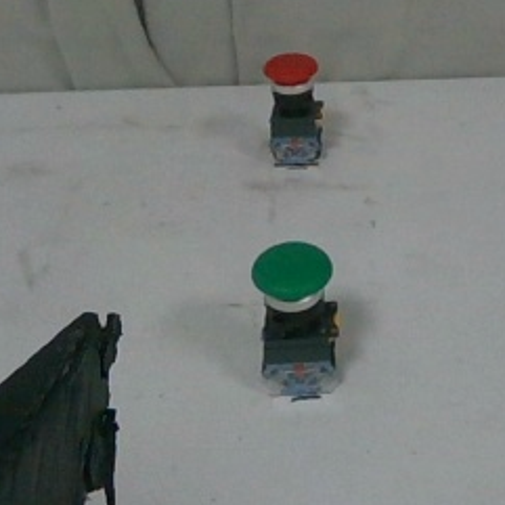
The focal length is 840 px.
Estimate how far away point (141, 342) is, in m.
0.457
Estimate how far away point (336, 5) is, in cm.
65.7
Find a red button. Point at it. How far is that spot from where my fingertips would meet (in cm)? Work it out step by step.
Where the fingertips would meet: pixel (416, 316), depth ≈ 10.0 cm
Red button: pixel (292, 68), depth ≈ 57.6 cm
Ahead = object depth - fingertip depth = 57.6 - 10.0 = 47.6 cm
Right of the fingertips ≈ -4.9 cm
Down from the fingertips ≈ -6.5 cm
Distance = sqrt(ahead^2 + right^2 + down^2) = sqrt(47.6^2 + (-4.9)^2 + (-6.5)^2) = 48.3 cm
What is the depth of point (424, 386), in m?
0.426
